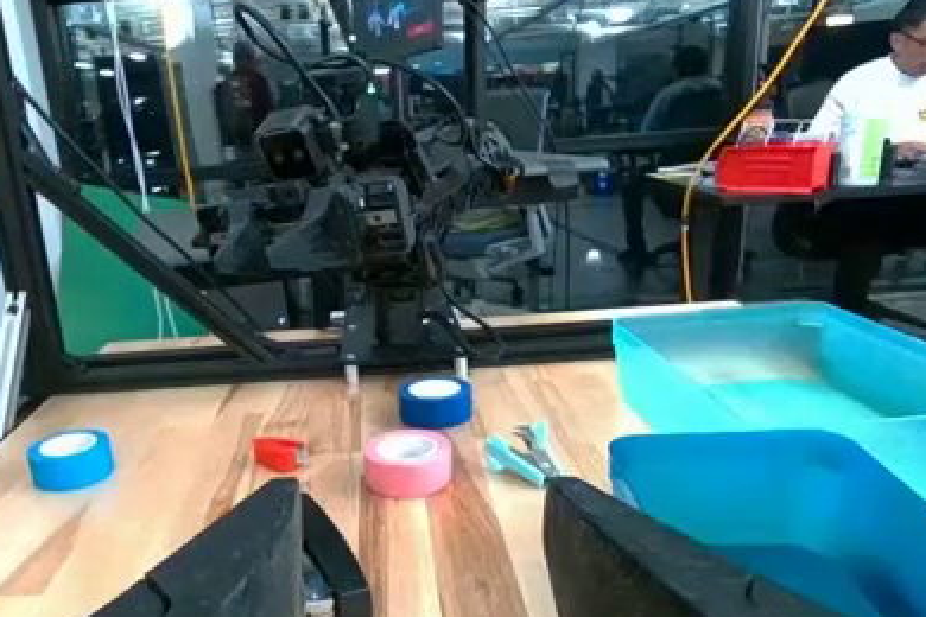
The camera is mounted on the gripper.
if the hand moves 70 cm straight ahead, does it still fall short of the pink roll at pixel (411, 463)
Nope

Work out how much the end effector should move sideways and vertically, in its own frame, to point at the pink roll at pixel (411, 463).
Right 2.1 cm, down 18.0 cm

